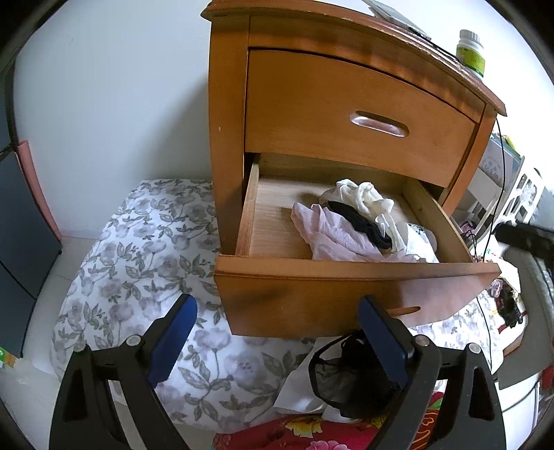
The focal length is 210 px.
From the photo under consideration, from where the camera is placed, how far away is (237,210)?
341mm

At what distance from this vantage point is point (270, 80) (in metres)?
0.202

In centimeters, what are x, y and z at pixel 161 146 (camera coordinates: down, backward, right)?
(-31.6, -60.8, -39.6)

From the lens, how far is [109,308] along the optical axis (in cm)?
34.0

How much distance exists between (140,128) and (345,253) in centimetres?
74.5

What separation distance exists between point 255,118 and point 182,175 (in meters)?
0.558

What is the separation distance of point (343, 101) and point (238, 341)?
0.412 metres

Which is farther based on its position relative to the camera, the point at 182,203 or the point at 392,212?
the point at 182,203

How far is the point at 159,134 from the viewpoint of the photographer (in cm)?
57.6

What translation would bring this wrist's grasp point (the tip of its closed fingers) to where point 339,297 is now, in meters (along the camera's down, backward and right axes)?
(0.016, -0.041, 0.054)

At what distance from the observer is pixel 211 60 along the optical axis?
0.566ft

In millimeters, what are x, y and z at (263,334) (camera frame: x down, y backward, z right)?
(117, -238, -15)

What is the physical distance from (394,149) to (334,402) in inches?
13.89

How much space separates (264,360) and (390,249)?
275 millimetres

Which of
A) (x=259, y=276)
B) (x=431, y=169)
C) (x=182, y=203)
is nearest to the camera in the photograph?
(x=259, y=276)

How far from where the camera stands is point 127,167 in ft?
2.136

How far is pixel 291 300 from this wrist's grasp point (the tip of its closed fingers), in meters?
0.048

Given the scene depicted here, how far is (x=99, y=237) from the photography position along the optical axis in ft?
1.521

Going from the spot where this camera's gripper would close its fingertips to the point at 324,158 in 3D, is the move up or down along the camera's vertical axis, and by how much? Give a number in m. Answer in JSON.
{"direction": "up", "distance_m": 0.149}

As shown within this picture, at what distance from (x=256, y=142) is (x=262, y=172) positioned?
0.477ft

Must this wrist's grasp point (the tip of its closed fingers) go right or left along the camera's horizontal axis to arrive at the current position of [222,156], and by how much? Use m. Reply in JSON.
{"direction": "left", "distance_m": 0.074}

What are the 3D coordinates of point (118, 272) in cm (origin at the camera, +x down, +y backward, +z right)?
(8.4, -40.4, -38.1)

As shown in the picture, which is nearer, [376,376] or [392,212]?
[376,376]

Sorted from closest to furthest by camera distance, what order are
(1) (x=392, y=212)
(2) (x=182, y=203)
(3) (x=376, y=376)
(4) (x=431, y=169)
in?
(3) (x=376, y=376)
(4) (x=431, y=169)
(1) (x=392, y=212)
(2) (x=182, y=203)

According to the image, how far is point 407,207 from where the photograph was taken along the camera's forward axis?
0.405 metres

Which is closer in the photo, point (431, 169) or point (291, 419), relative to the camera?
point (291, 419)

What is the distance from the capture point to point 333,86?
8.07 inches
